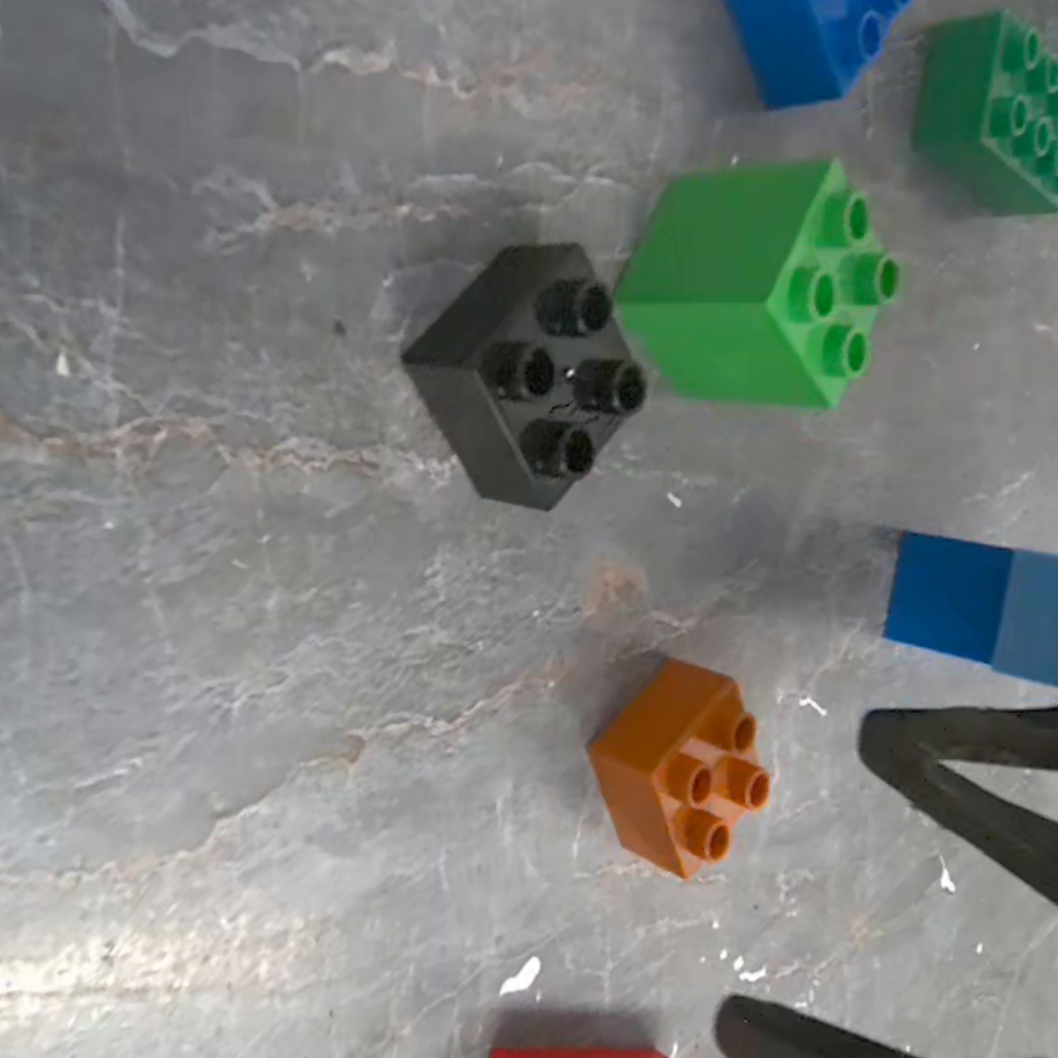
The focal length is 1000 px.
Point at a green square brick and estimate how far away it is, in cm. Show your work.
Location: (761, 280)
Edge pixels: (627, 266), (896, 292)
Size in pixels = √((896 − 627)² + (292 − 266)²) = 270 px
Real size ≈ 5.2 cm
Depth = focal length × real size / size in pixels = 1000 × 5.2 / 270 = 19.3 cm
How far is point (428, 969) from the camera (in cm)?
20.1
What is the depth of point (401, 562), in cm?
18.0
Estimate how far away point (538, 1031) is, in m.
0.227
